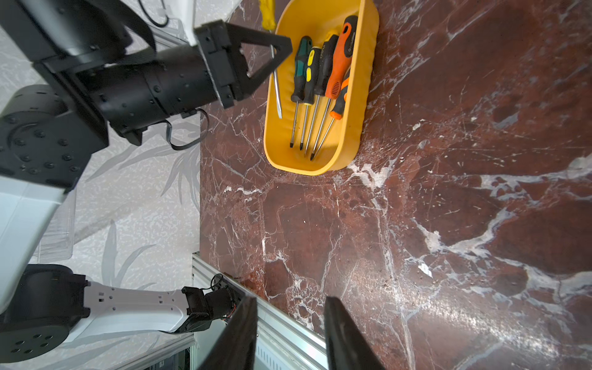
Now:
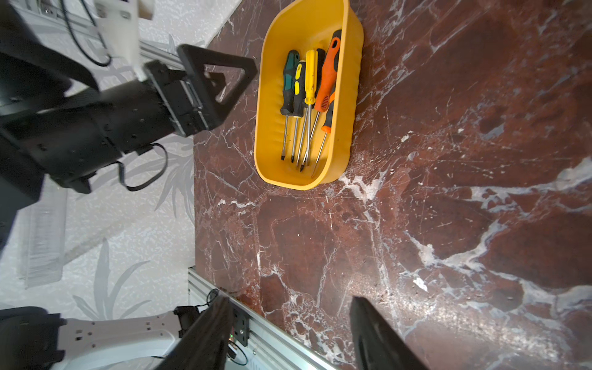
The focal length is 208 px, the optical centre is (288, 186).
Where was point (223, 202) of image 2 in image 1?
[229, 189]
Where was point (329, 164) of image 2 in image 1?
[339, 150]
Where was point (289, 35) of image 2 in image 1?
[303, 20]
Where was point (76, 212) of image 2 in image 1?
[85, 194]
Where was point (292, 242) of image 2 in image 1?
[298, 228]
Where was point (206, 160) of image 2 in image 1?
[213, 147]
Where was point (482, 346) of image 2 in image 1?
[483, 329]
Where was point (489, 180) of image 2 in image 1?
[499, 168]
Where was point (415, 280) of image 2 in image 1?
[420, 266]
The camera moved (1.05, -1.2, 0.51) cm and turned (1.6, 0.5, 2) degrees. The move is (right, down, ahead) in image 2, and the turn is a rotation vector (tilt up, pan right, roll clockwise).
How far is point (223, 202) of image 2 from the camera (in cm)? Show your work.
In image 1: (229, 189)
Lens distortion: small
Without the rotation = (229, 189) rotated by (-1.6, -0.5, -2) degrees = (227, 197)
Disparity in y = 197 - 202 = -5 px, too small to triangulate
Estimated depth ≈ 59.1 cm
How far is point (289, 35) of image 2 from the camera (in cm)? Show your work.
In image 1: (303, 20)
Lens distortion: small, but non-square pixels can throw off triangulation
Estimated depth ≈ 34.6 cm
